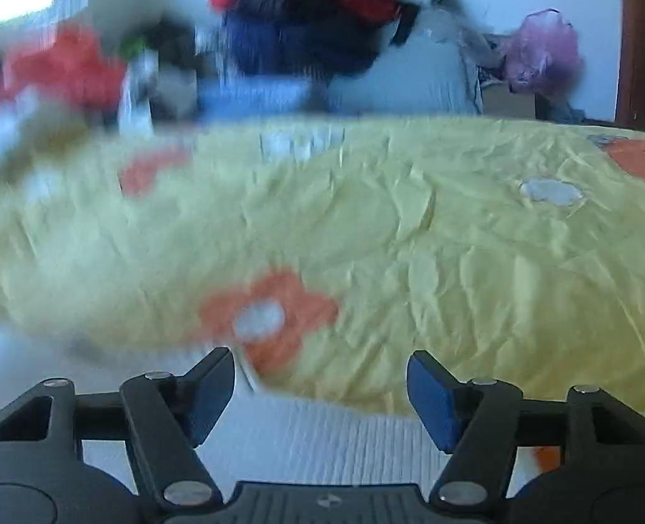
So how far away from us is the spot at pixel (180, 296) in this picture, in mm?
approx. 335mm
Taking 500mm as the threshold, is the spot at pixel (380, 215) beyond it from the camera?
nope
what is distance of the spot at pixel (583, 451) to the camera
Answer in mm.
approx. 62mm
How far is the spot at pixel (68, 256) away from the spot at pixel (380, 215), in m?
approx. 0.295m
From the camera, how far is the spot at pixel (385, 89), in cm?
approx. 154.5cm
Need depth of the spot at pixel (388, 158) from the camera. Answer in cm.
approx. 46.2cm
